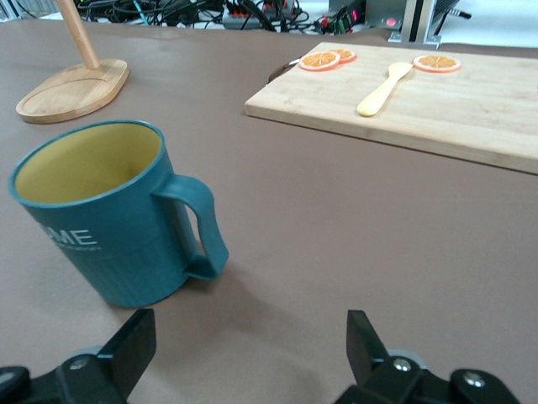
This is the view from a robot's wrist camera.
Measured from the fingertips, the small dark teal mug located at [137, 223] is 0.081 m away.
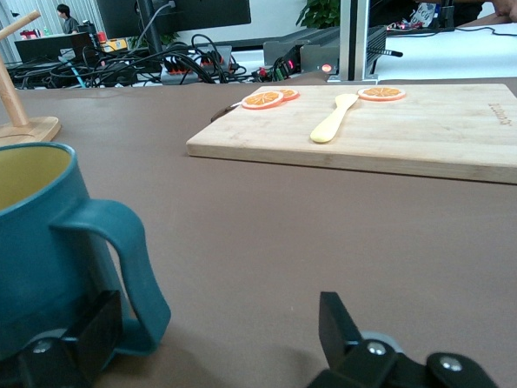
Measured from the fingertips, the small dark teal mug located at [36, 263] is 0.084 m away.
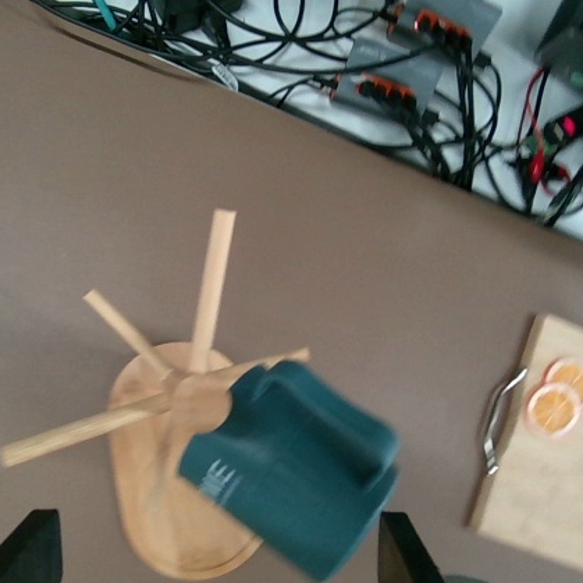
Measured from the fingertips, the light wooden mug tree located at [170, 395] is 0.115 m away.
